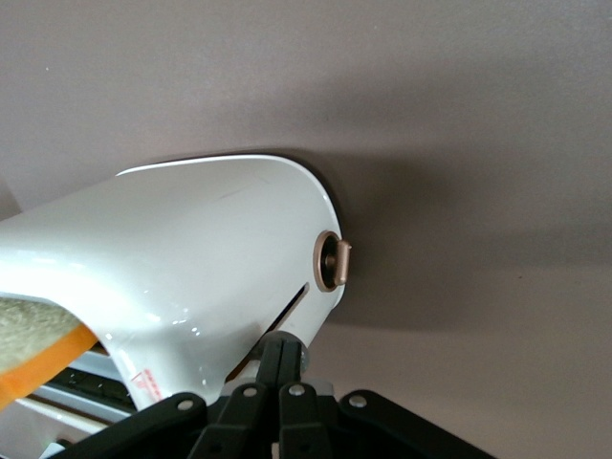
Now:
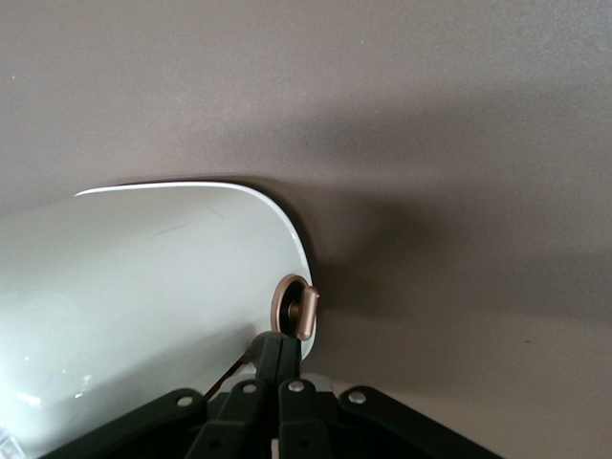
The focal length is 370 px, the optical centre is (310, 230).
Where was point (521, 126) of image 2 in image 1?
[512, 95]
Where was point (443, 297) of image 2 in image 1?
[449, 244]
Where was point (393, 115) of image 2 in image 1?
[403, 90]
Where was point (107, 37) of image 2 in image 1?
[139, 29]
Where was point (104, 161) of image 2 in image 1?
[138, 142]
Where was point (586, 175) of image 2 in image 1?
[565, 134]
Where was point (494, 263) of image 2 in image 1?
[491, 212]
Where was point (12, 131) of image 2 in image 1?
[47, 119]
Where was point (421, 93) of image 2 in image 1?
[427, 70]
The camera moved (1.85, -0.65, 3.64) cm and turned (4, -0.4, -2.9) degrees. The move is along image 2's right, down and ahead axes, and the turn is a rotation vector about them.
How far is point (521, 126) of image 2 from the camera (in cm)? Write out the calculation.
Match in image 1: (512, 95)
Lens distortion: small
Without the rotation = (512, 95) rotated by (-4, 0.4, 2.9) degrees = (517, 133)
Disparity in y = 133 - 126 = 7 px, too small to triangulate
Depth: about 16.3 cm
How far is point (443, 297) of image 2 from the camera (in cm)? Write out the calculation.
Match in image 1: (449, 244)
Lens distortion: small
Without the rotation = (449, 244) rotated by (-4, 0.4, 2.9) degrees = (451, 277)
Disparity in y = 277 - 297 = -20 px
Pixels from centre = 277 - 230 = 47 px
Depth = (focal length * move down - pixels from centre * move ahead) / disparity = (370 * (-0.65) - 47 * 3.64) / (-20) = (-240.5 - 171.08) / (-20) = -411.58 / (-20) = 20.6 cm
